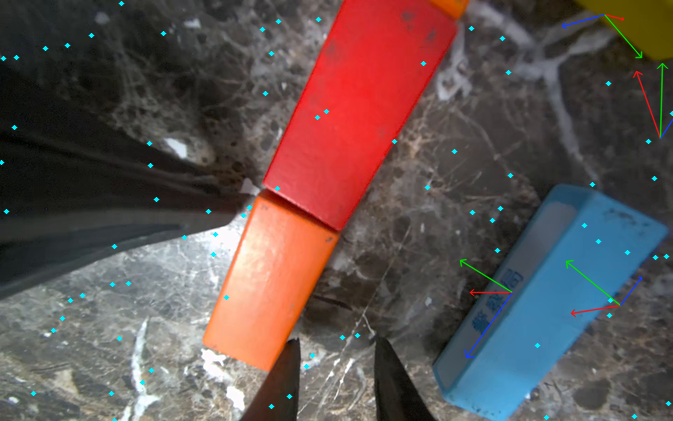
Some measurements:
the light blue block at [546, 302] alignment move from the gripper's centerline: 7.2 cm right / 2.8 cm up
